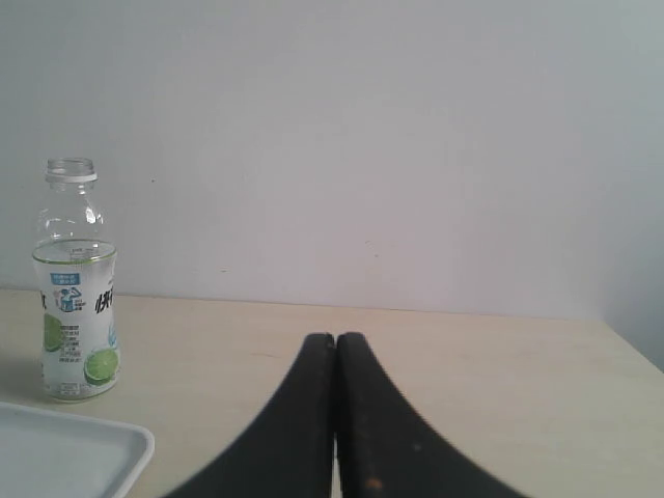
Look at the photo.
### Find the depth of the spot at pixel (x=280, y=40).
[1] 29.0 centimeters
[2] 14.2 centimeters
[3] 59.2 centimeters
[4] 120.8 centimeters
[3]

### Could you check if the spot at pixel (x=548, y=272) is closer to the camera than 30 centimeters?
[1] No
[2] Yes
[1]

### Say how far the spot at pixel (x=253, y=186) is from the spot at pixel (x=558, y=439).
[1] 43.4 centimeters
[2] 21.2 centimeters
[1]

